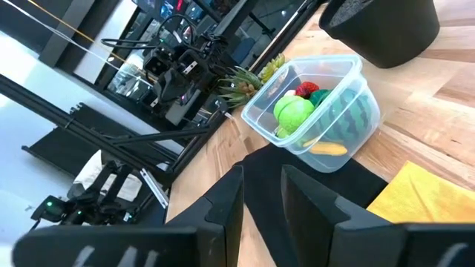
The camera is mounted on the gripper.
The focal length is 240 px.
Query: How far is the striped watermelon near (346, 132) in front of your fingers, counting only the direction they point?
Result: The striped watermelon near (346, 132) is 13.9 cm ahead.
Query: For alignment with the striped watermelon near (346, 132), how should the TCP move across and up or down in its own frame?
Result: You'd move 9.8 cm to the right and 3.1 cm down.
